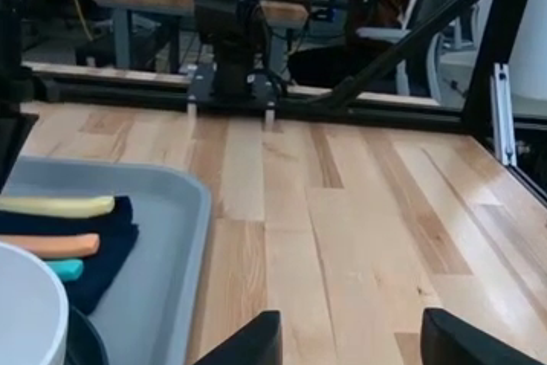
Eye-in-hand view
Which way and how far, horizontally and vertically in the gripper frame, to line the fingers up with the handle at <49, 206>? It's 219 millimeters left and 49 millimeters down.
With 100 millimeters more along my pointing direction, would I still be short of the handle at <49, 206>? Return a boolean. true
